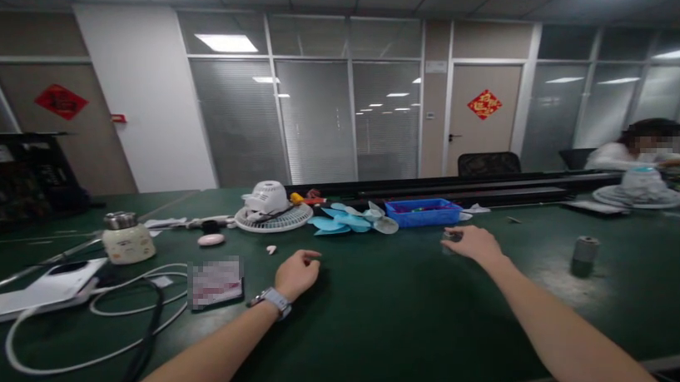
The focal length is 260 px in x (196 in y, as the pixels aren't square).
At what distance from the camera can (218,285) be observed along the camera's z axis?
43.8 centimetres

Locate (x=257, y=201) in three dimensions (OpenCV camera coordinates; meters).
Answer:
(-0.210, 0.037, 0.700)

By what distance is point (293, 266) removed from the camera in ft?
1.472

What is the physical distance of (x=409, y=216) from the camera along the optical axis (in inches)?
28.01

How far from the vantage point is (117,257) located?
575 millimetres

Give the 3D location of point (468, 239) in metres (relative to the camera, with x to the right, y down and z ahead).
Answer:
(0.230, 0.115, 0.450)

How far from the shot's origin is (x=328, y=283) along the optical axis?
0.457m

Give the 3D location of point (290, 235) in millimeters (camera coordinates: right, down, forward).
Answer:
(-130, 160, 722)

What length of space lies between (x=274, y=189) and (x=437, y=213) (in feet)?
1.495

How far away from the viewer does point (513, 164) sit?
168.6 centimetres

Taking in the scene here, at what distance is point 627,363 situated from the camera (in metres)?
0.227

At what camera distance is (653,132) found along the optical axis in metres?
1.576

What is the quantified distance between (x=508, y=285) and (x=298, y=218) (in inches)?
21.14

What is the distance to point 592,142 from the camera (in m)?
3.888
